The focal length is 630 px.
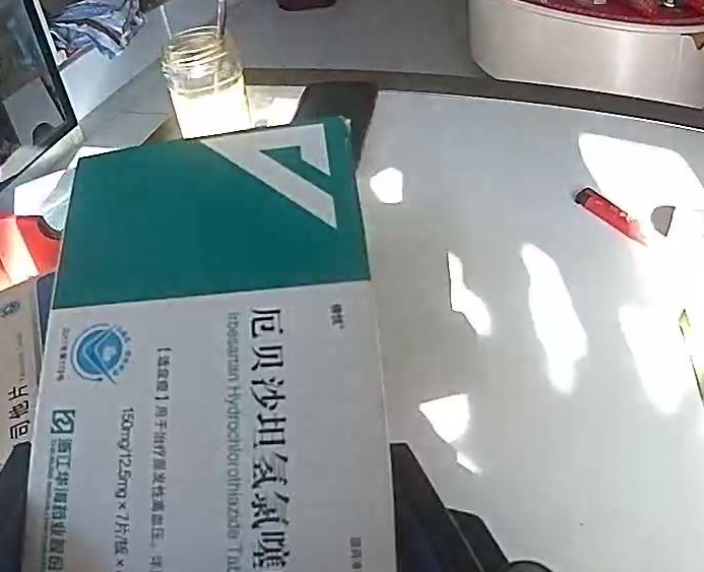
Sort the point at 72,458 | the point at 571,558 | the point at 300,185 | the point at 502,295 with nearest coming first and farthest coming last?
the point at 72,458 < the point at 300,185 < the point at 571,558 < the point at 502,295

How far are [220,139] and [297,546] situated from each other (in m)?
0.081

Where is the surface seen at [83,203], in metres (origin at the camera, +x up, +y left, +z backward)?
(0.017, 0.054, -0.117)

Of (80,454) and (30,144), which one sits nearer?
(80,454)

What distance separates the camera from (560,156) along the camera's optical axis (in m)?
0.515

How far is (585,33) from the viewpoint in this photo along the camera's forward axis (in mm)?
1319

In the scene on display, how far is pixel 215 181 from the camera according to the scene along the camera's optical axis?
0.120 meters

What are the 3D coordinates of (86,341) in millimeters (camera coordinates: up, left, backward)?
(-10, 47, -103)

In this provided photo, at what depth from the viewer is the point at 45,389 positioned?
99mm

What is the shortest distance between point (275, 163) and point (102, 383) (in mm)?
55

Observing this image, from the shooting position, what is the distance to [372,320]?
107 mm

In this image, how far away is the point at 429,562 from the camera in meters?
0.087

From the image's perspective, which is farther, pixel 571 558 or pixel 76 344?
pixel 571 558

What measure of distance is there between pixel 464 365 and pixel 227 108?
0.275 m

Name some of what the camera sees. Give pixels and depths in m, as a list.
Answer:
- white table (672, 421): 0.320 m
- red lighter (606, 205): 0.447 m

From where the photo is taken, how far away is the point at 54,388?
99mm

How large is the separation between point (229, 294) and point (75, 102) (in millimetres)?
1846

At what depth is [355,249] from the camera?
0.373 ft
